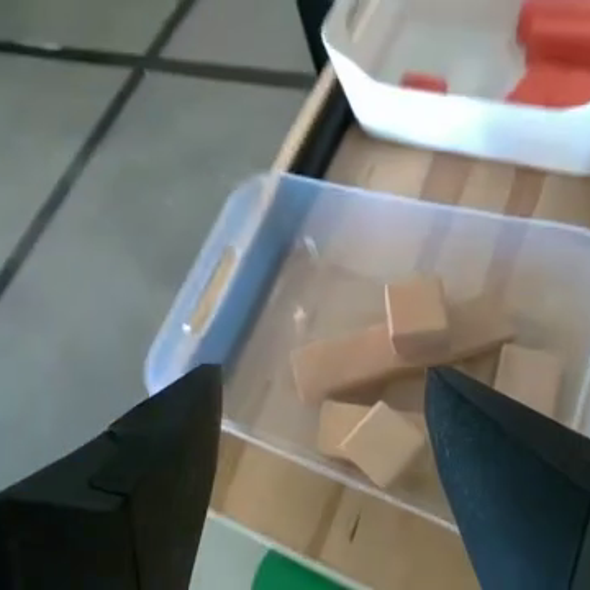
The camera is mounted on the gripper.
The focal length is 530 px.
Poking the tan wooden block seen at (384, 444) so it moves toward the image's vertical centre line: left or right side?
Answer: Right.
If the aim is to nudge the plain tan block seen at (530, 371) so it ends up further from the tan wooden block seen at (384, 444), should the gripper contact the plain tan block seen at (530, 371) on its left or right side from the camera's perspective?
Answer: Left.
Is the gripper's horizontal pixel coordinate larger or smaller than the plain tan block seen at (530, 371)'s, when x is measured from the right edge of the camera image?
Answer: Larger.
